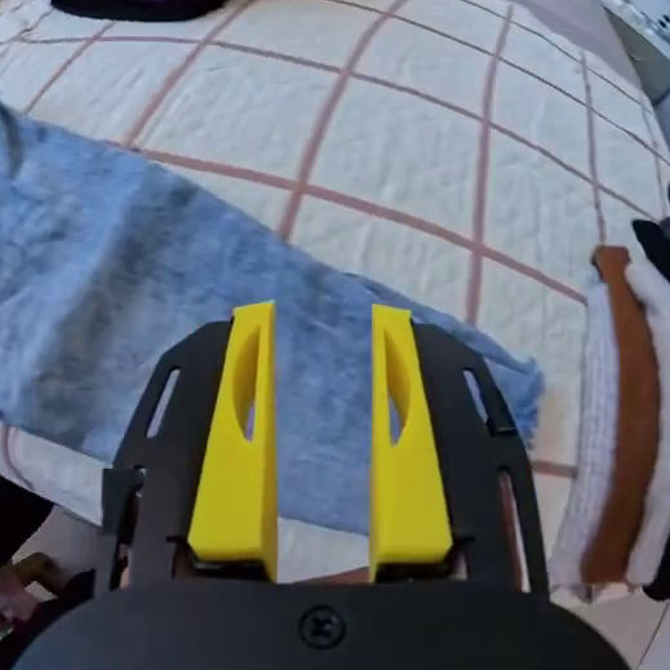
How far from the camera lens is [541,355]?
12.56 inches

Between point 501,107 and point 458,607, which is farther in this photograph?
point 501,107

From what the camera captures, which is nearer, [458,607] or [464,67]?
[458,607]

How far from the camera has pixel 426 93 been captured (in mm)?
382

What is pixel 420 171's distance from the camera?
1.135 feet

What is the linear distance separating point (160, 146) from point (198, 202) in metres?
0.10

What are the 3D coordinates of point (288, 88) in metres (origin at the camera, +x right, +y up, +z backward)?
(-0.051, 0.273, -0.350)

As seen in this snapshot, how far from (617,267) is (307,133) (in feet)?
1.14

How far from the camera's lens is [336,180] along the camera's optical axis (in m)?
0.33

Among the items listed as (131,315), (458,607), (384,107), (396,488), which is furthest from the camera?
(384,107)

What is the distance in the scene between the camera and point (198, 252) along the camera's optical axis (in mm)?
277

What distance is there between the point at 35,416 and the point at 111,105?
1.087 feet

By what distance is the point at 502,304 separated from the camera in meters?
0.32

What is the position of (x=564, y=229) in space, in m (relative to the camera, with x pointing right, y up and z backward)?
(0.267, 0.127, -0.365)

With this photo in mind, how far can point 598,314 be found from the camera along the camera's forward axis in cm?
32.3

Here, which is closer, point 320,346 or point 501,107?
point 320,346

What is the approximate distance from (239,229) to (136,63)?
0.996 feet

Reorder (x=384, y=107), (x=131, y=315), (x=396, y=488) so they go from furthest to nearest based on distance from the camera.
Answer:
(x=384, y=107), (x=131, y=315), (x=396, y=488)

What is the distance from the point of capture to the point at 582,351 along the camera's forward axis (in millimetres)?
331

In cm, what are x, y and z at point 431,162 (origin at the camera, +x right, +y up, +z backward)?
(10.1, 18.3, -35.2)

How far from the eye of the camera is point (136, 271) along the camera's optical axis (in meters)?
0.26

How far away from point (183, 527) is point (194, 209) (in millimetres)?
273

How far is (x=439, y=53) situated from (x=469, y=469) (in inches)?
21.95
